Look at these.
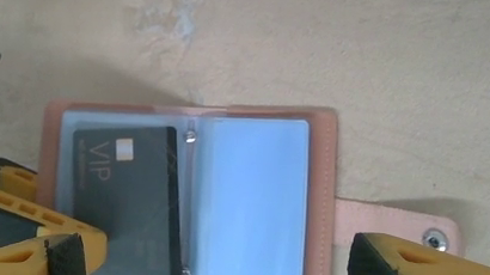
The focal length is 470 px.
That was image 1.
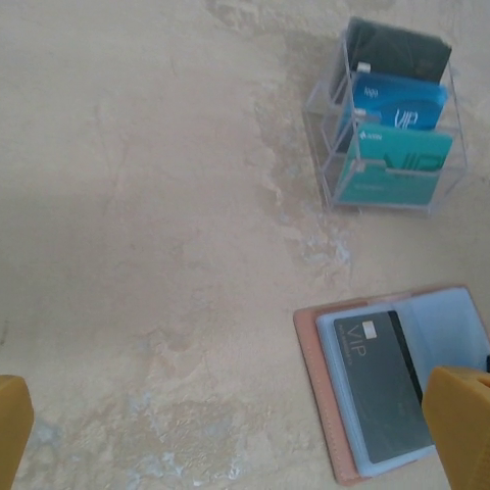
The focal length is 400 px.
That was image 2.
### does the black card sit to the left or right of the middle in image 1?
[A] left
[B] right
A

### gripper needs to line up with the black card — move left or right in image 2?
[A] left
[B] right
B

